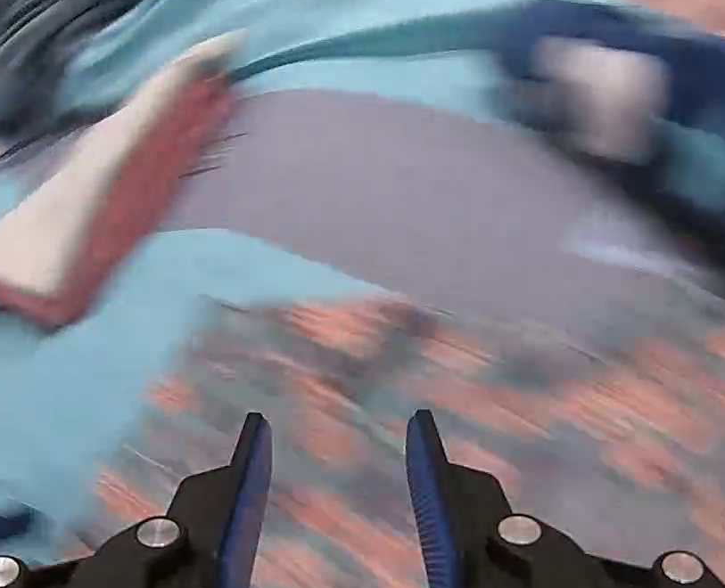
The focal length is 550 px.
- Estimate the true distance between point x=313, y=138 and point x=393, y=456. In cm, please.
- Roughly 23.6 cm in a straight line.
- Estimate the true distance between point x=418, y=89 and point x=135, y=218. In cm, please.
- Roughly 24.1 cm in a straight line.
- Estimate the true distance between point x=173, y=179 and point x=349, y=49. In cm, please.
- Roughly 20.3 cm in a straight line.
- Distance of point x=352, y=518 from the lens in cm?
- I'd estimate 19.6 cm.
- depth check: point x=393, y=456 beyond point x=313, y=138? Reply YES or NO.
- NO
